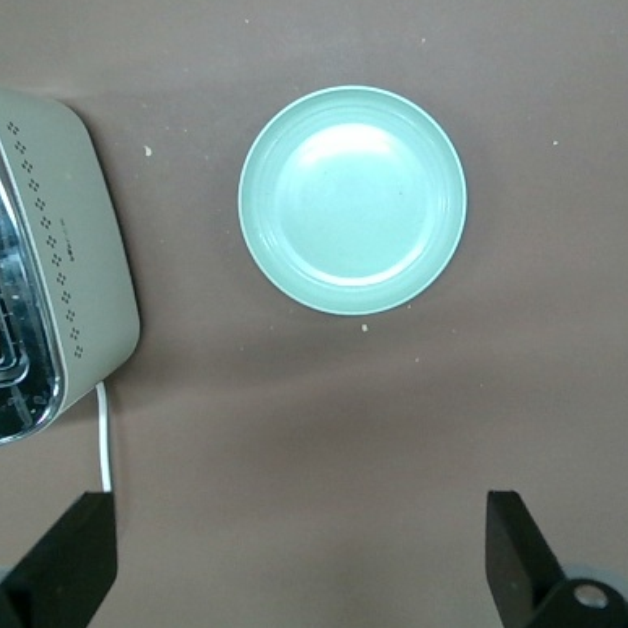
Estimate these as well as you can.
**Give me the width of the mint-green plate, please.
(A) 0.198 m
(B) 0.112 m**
A

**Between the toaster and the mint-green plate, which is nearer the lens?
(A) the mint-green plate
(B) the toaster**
B

